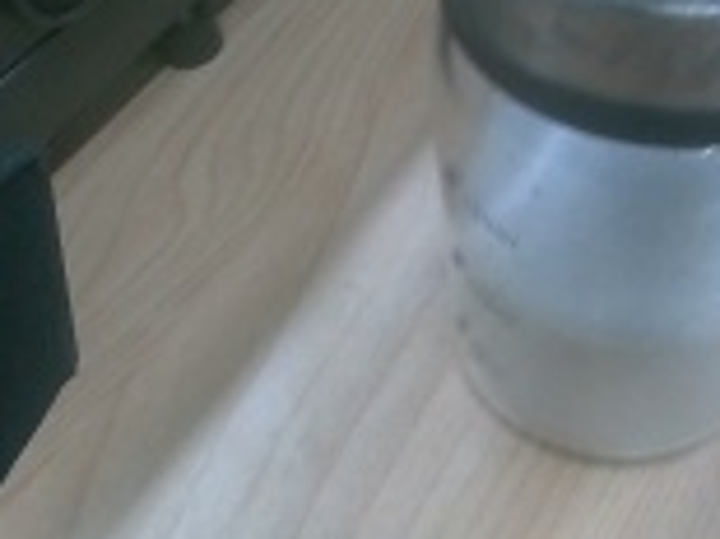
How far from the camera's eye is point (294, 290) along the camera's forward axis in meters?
0.227

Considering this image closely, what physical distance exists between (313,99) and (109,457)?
0.099 metres

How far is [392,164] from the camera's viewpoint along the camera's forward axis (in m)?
0.242

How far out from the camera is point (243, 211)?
0.241m

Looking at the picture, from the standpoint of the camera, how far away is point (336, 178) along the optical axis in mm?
242

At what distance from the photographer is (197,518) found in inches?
7.96

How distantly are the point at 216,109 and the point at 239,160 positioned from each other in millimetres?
19

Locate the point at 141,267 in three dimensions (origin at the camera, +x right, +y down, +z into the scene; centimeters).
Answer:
(-4.9, -0.1, 23.5)

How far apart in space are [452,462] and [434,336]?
0.092 feet

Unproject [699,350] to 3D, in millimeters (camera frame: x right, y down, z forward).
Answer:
(53, 13, 156)

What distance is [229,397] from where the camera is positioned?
0.215 metres

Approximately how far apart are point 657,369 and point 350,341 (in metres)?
0.076

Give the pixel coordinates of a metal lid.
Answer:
[675,104]

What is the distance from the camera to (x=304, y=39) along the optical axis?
268mm

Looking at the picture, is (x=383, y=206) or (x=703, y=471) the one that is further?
(x=383, y=206)

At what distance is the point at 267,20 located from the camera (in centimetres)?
27.4
